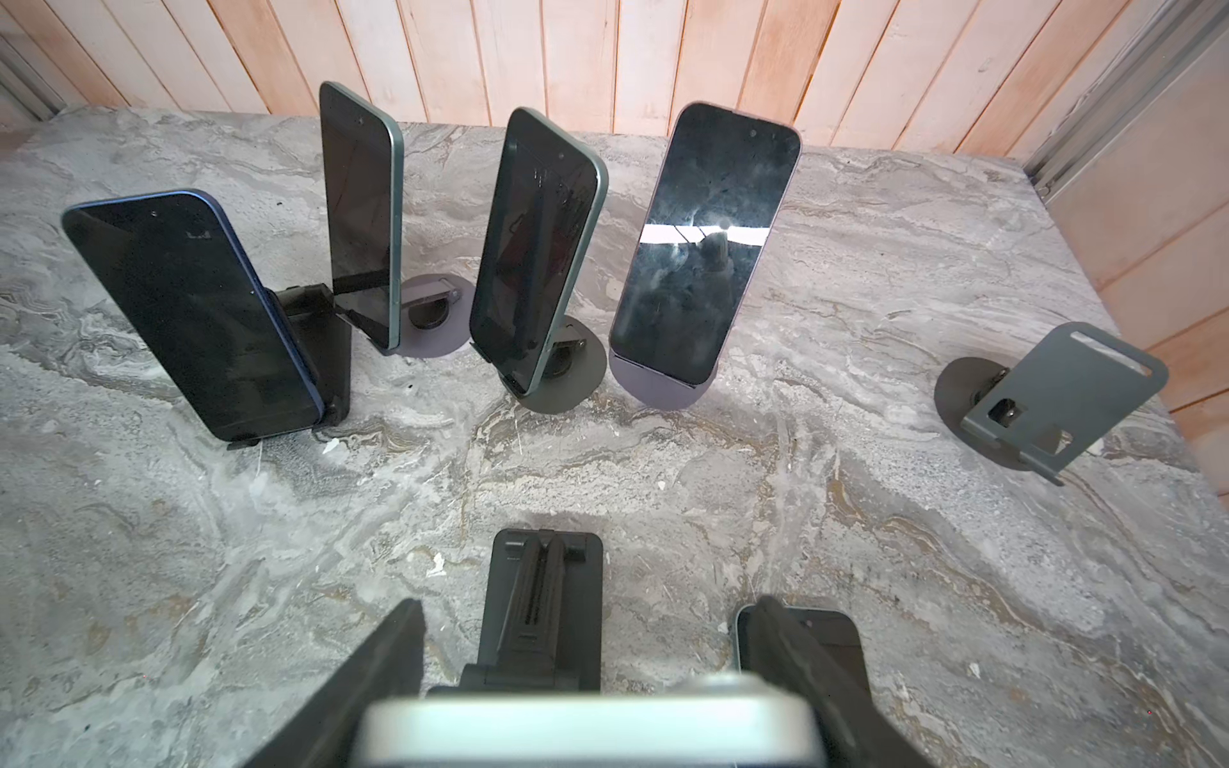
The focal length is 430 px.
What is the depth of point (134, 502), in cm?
29.4
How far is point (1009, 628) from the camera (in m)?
0.26
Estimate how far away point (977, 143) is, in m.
0.48
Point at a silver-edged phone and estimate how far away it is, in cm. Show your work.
Pixel: (584, 722)
Endpoints: (363, 722), (816, 722)
Size in pixels = 816 - 363 = 453 px
Physical size ≈ 6.7 cm
Depth = focal length · physical size / size in pixels = 430 · 6.7 / 453 = 6.4 cm
